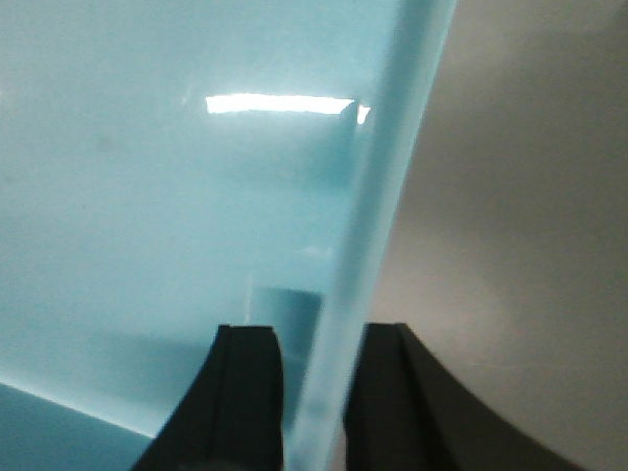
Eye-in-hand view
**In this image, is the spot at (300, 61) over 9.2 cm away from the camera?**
yes

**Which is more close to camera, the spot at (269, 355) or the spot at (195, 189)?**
the spot at (269, 355)

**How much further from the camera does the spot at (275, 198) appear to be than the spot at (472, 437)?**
11.1 cm

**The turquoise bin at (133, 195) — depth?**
18.6 cm

